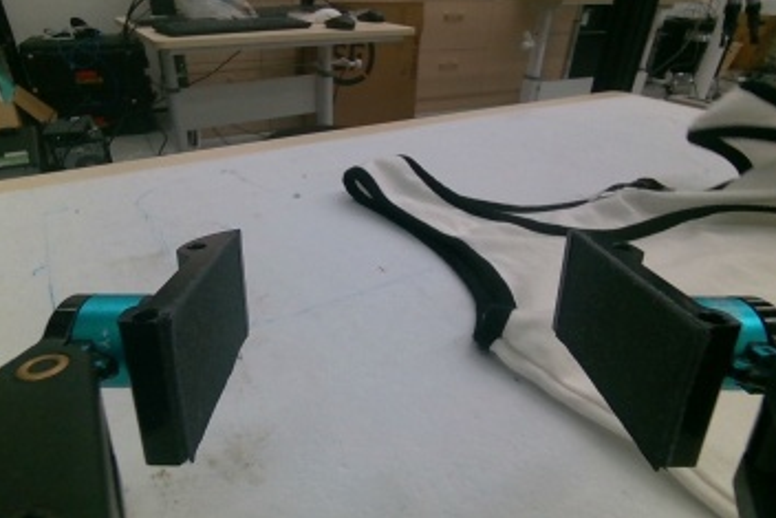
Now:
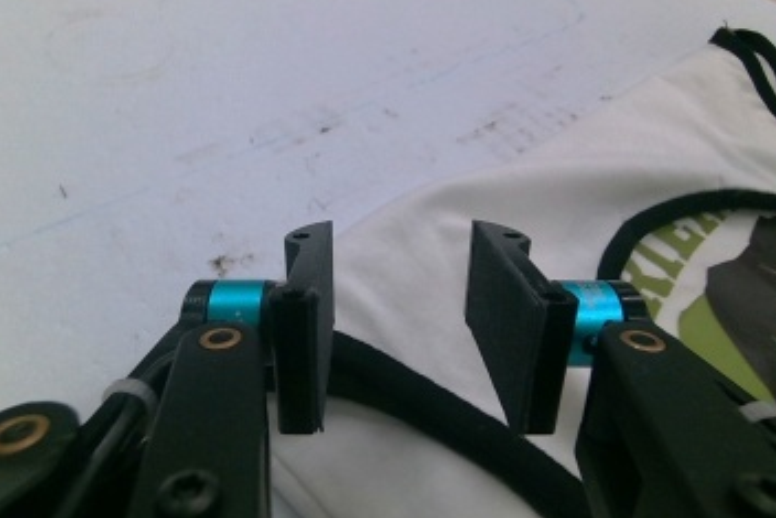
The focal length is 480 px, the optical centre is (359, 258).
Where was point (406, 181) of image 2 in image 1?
hidden
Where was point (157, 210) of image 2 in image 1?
[441, 279]
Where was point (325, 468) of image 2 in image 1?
[605, 417]
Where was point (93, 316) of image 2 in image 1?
[424, 329]
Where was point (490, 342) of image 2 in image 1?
on the gripper
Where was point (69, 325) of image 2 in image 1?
[412, 333]
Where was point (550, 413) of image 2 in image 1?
on the gripper
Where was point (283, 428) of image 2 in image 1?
on the gripper
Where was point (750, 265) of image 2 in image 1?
out of view
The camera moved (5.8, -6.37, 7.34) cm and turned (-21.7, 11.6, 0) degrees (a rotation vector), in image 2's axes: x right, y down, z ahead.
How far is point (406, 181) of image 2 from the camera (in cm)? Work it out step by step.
In image 1: hidden, so can't triangulate
Depth by eye ≈ 18.3 cm
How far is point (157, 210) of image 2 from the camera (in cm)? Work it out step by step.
In image 1: (441, 279)
Lens distortion: small
With the camera's turn undone = (441, 279) rotated by (21.7, -11.6, 0) degrees = (344, 91)
Disparity in x = 344 − 157 = 187 px
Pixels from centre = 344 − 359 = -15 px
Depth = (focal length × move right − pixels from centre × move ahead) / disparity = (480 × 5.8 − (-15) × 7.34) / 187 = (2784 − (-110.1)) / 187 = 2894.1 / 187 = 15.5 cm
